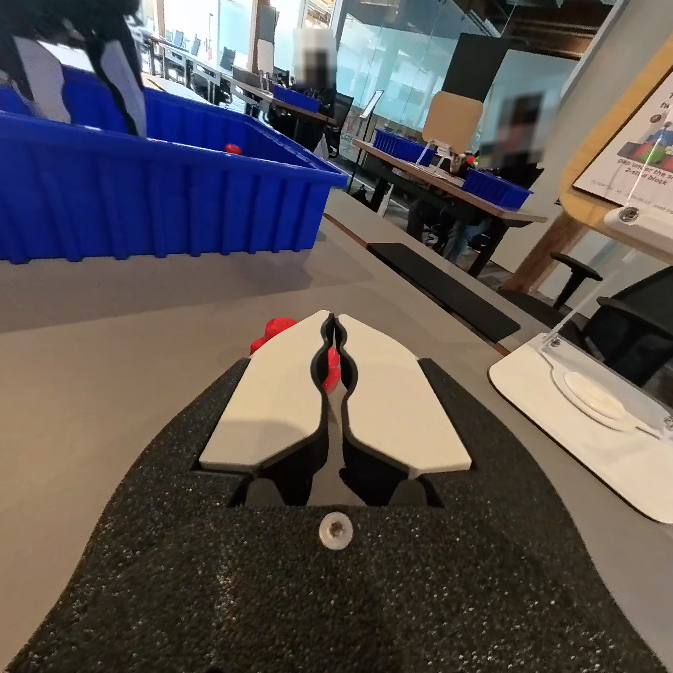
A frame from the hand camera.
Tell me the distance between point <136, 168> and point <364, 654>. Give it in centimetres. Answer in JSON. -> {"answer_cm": 29.9}
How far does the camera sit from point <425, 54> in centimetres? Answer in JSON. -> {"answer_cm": 366.4}
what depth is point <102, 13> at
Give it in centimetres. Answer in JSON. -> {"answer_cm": 20.3}
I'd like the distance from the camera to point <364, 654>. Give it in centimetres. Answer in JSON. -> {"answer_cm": 3.7}
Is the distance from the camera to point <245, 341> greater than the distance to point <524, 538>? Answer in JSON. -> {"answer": true}
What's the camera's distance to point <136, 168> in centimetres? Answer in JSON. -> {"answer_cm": 22.1}
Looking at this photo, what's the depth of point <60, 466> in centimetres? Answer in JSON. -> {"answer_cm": 13.3}
